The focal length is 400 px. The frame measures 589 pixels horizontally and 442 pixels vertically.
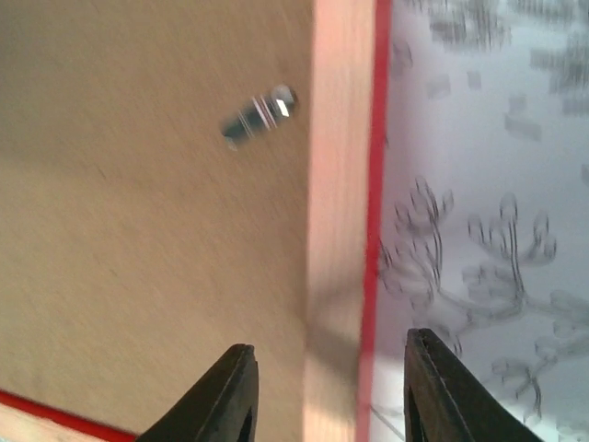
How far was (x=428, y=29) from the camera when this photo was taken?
0.345 feet

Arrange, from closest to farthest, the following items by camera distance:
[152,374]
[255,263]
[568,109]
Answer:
[568,109]
[255,263]
[152,374]

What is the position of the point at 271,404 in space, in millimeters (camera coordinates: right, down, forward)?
(-7, 59, 126)

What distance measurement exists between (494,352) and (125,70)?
0.472 feet

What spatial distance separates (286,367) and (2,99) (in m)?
0.152

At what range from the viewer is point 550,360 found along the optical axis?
0.329 feet

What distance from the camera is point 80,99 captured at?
143 mm

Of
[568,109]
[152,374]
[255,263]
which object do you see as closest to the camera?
[568,109]

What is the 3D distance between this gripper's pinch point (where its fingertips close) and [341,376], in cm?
1.7

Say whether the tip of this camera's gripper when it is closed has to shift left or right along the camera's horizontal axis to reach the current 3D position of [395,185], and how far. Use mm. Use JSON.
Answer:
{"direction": "right", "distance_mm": 24}

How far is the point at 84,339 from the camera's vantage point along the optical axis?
0.155 m

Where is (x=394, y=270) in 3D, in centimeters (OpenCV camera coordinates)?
(2.9, 1.4, 11.5)

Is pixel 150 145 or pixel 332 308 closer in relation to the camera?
pixel 332 308

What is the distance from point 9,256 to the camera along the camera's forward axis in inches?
6.60

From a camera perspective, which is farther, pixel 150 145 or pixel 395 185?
pixel 150 145

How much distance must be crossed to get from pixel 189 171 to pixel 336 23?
0.063 m

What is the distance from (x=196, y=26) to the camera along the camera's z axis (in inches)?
4.78

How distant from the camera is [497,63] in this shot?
0.326ft

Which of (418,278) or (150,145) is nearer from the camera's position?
(418,278)

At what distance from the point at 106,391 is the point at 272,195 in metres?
0.105

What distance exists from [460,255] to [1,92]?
0.181m

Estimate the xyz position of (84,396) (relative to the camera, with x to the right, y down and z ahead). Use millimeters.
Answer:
(-84, 70, 158)

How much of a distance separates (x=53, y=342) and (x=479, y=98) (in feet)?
0.585

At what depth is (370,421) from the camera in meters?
0.122

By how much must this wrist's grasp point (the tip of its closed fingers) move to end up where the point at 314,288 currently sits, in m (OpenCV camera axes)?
(0.001, -0.016, 0.013)

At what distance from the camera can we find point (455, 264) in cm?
10.8

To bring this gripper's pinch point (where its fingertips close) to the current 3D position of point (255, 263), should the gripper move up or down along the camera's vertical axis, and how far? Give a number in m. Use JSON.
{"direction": "up", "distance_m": 0.021}
